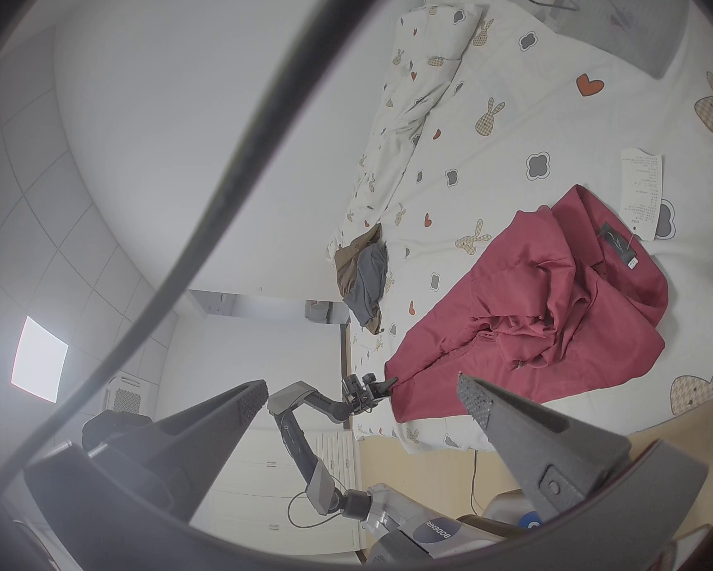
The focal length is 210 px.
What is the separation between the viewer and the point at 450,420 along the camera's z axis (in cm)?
38.4

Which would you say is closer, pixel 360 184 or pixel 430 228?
pixel 430 228

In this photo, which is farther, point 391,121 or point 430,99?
point 391,121

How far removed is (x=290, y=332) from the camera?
3.304m

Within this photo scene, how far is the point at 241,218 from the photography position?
1546mm

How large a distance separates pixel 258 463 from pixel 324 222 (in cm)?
275.7

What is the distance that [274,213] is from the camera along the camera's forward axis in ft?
5.059

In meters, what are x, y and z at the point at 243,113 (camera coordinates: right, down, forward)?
(-0.639, -0.944, 0.898)

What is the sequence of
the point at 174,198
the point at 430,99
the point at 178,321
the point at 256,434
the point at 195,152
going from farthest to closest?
the point at 178,321 > the point at 256,434 > the point at 174,198 > the point at 195,152 > the point at 430,99

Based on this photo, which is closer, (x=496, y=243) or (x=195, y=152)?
(x=496, y=243)

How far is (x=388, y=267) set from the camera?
0.839 m

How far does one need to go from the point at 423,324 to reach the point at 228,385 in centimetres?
314.1

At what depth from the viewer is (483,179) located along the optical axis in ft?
1.124

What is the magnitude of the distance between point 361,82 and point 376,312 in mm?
1148

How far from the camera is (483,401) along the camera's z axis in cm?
7.2

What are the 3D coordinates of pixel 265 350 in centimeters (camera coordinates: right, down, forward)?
(-137.2, 98.1, 303.7)

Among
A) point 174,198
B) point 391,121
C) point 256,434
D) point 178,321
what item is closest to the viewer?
point 391,121

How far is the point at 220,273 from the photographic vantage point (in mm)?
2164

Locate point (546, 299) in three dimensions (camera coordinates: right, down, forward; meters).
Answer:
(0.207, 0.017, 0.184)

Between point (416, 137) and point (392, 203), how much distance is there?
28.3cm

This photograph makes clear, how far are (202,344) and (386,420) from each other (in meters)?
3.320

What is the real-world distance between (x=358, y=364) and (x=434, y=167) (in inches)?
40.34

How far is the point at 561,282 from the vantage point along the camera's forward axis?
6.60 inches
